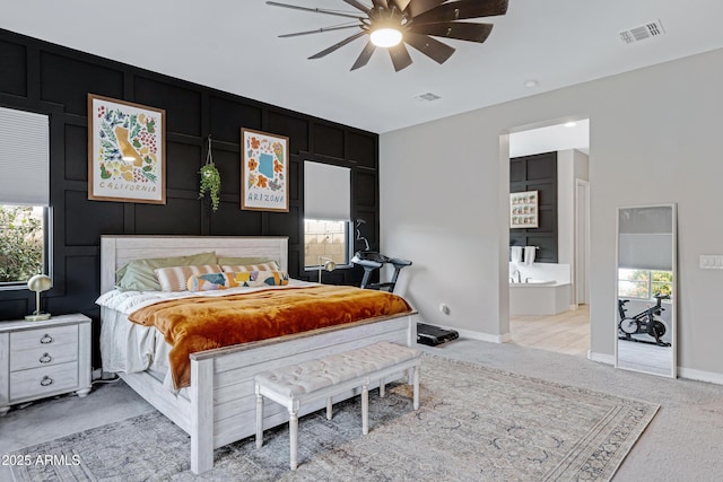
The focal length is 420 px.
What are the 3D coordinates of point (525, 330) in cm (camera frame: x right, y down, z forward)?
(231, 125, 586)

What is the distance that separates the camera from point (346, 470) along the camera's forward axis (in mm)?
2264

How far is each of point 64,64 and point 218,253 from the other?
2174 mm

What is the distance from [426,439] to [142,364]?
1.91 metres

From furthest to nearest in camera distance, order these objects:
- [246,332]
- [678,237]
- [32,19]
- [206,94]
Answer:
[206,94], [678,237], [32,19], [246,332]

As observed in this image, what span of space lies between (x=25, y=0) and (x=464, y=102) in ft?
13.8

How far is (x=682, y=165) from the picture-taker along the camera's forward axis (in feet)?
12.6

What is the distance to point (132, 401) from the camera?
3.26 m

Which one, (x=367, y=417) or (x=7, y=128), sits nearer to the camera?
(x=367, y=417)

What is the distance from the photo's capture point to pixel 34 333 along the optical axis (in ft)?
10.1

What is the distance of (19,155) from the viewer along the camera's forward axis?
3.42m

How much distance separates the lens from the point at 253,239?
4863 mm

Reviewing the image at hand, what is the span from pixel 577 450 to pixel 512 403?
28.7 inches

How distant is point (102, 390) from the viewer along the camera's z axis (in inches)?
138

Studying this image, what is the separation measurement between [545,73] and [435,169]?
1.95 metres

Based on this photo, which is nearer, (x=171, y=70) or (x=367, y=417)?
(x=367, y=417)

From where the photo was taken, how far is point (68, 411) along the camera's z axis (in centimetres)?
307

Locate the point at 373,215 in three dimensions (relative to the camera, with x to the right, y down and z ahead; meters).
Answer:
(0.19, -0.41, 6.51)

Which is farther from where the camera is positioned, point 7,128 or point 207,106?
point 207,106

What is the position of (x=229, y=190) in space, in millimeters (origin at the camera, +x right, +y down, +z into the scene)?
(-1514, -585, 4801)

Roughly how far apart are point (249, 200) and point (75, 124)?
71.4 inches

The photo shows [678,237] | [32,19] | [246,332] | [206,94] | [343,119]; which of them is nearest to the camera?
[246,332]

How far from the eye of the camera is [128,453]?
96.1 inches
